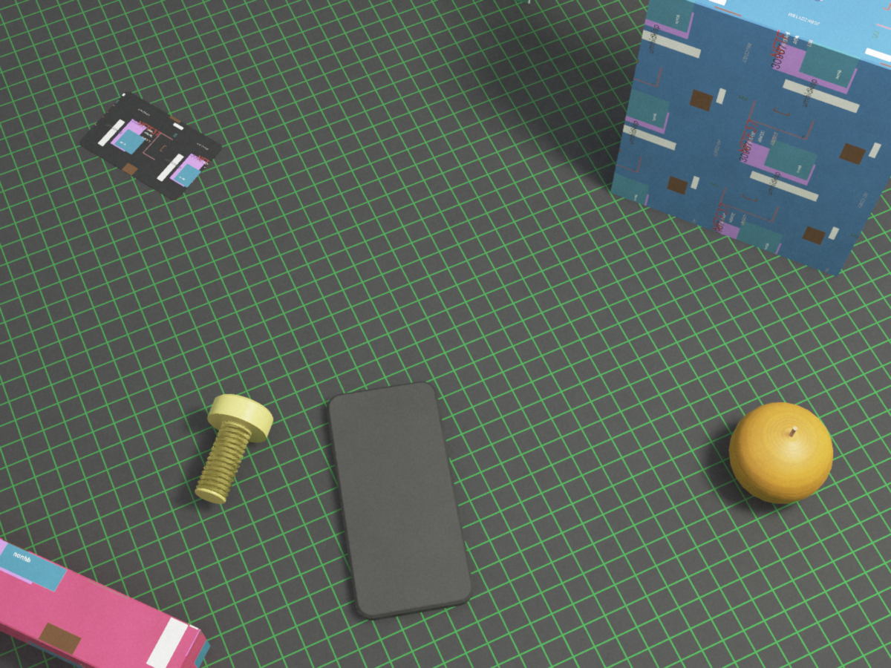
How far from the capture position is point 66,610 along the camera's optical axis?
30.21 inches

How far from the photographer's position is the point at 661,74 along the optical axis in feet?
2.650

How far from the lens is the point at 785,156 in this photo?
823 mm

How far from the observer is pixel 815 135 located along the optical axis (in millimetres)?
796

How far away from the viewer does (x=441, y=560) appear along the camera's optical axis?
81.2 cm

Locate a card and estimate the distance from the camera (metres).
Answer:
[151, 145], 0.952 metres

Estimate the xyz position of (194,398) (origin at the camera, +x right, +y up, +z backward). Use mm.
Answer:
(-158, -41, -867)

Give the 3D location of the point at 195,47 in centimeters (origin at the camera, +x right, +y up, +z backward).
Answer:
(-18.0, 20.7, -99.1)

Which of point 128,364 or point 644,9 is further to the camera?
point 644,9

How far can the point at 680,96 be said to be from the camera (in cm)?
81.8

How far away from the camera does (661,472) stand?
2.774ft

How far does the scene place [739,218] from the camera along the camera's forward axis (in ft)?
2.944

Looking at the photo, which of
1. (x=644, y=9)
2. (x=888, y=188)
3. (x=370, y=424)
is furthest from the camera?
(x=644, y=9)

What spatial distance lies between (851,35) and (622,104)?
0.251 metres

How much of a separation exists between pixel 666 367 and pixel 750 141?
5.99 inches

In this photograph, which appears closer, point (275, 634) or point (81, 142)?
point (275, 634)

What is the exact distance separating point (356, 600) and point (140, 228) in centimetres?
29.8

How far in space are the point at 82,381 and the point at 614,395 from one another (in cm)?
33.7
